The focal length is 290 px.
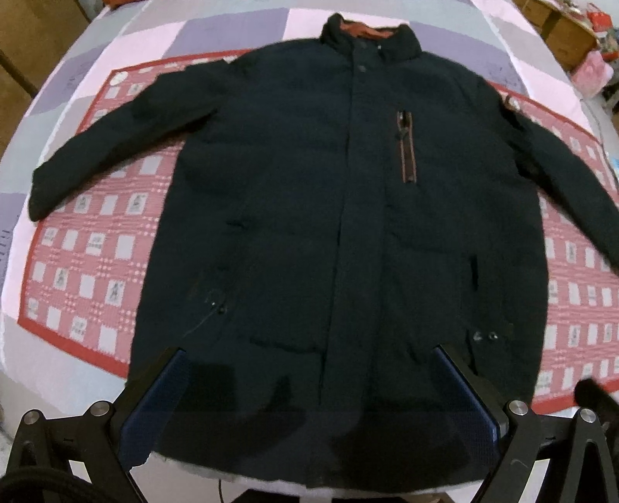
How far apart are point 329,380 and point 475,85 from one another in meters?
0.577

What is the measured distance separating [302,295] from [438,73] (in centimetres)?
47.2

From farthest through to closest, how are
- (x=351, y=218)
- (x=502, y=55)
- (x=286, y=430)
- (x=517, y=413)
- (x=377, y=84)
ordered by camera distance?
1. (x=502, y=55)
2. (x=377, y=84)
3. (x=351, y=218)
4. (x=286, y=430)
5. (x=517, y=413)

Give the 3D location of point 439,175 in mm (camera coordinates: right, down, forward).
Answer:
(182, -122, 369)

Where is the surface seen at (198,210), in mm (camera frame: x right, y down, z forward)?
(-159, -72, 380)

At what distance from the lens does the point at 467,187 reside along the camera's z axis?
365 millimetres

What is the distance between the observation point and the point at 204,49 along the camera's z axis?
49.4cm

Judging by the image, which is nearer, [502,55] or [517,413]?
[517,413]

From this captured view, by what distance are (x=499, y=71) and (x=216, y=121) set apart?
0.661 meters

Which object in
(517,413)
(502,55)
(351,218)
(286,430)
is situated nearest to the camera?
(517,413)

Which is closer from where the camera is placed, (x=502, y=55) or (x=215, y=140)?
(x=215, y=140)

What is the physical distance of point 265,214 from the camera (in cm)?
36.5

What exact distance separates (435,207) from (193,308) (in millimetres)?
345

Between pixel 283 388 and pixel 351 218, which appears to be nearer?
pixel 283 388

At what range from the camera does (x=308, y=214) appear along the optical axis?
361 millimetres

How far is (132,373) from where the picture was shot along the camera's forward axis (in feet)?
1.051

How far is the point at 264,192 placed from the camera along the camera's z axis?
37.3 cm

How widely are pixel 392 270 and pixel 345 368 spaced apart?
0.128 m

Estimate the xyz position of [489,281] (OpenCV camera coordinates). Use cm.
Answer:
(23.7, 2.6, 33.3)

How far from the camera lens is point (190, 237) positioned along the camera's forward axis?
0.371m

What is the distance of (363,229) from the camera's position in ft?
1.152

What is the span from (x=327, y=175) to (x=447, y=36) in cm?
56.3

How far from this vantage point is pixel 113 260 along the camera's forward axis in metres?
0.382
